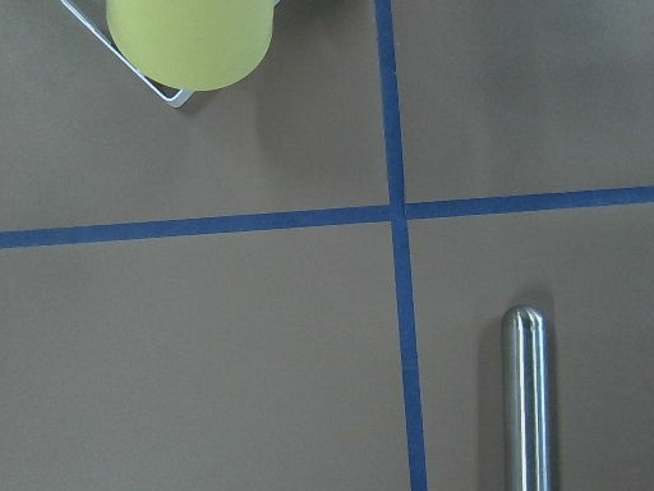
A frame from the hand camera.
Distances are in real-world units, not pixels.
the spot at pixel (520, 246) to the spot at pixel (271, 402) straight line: 6.9 in.
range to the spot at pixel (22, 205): 14.0 in.
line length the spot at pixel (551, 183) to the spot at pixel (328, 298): 5.9 in.
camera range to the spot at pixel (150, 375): 13.8 in.
